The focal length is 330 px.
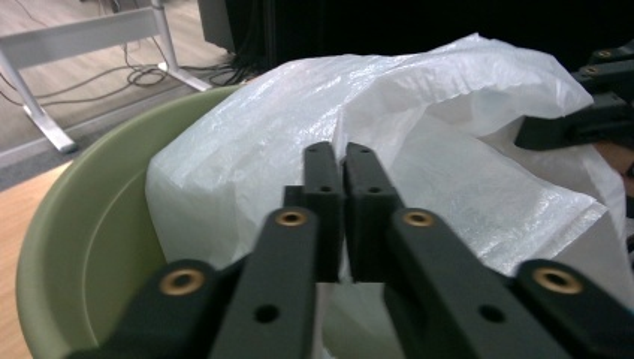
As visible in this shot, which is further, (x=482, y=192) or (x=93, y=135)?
(x=93, y=135)

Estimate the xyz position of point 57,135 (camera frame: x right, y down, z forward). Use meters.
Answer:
(-1.168, -0.199, 1.448)

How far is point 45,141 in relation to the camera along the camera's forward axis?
1447 mm

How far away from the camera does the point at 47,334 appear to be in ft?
0.367

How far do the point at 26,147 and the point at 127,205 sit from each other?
1672mm

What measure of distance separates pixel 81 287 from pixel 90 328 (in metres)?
0.020

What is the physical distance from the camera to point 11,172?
131.6 cm

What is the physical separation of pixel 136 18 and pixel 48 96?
0.647 m

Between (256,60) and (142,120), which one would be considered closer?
(142,120)

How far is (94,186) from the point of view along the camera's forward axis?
0.173 metres

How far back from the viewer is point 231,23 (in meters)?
1.737

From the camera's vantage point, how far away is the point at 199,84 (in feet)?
6.160

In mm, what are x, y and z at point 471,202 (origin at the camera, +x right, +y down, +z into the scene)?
(65, 10, 136)

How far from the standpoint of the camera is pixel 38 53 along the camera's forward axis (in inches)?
57.04

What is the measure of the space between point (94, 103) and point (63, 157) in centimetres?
45.9

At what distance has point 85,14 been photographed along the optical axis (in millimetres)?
2626

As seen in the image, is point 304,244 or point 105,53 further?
point 105,53
